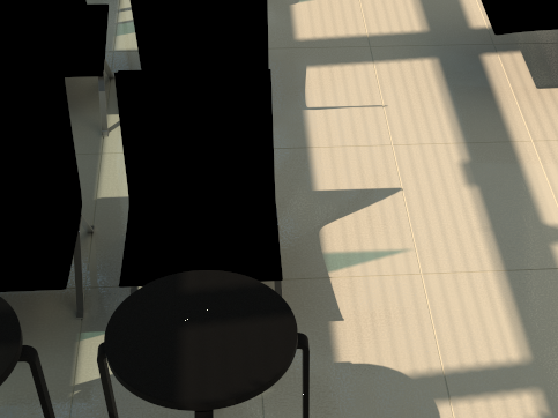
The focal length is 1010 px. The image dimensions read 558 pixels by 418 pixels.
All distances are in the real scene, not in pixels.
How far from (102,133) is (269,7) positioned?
1.82m

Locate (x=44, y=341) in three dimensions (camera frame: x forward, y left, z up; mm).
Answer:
(4656, 1071, -608)

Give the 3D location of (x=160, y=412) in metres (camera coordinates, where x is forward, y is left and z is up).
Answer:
(4.29, 0.51, -0.87)

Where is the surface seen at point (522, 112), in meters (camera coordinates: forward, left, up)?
(6.17, -1.47, 0.57)

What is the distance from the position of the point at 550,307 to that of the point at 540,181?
1041 mm

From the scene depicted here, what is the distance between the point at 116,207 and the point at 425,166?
5.63 feet

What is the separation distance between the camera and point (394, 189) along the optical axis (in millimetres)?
5557

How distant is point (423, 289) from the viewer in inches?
193

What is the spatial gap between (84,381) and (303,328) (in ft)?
3.35

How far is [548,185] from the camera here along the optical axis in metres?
5.58

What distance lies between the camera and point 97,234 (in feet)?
17.3

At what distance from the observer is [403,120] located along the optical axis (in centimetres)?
611

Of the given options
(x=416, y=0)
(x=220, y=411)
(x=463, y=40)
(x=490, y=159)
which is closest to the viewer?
(x=220, y=411)

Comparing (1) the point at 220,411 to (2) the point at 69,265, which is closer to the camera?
(1) the point at 220,411

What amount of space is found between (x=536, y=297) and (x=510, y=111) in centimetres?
168

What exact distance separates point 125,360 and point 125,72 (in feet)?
5.73

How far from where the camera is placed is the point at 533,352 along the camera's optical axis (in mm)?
4540

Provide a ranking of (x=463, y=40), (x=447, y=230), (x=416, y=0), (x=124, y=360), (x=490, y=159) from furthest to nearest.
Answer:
(x=416, y=0)
(x=463, y=40)
(x=490, y=159)
(x=447, y=230)
(x=124, y=360)

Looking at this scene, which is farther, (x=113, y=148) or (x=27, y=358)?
(x=113, y=148)

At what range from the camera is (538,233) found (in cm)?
524

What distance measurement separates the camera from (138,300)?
12.2 feet

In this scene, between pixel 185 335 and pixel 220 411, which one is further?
pixel 220 411

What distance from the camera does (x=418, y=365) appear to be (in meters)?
4.49
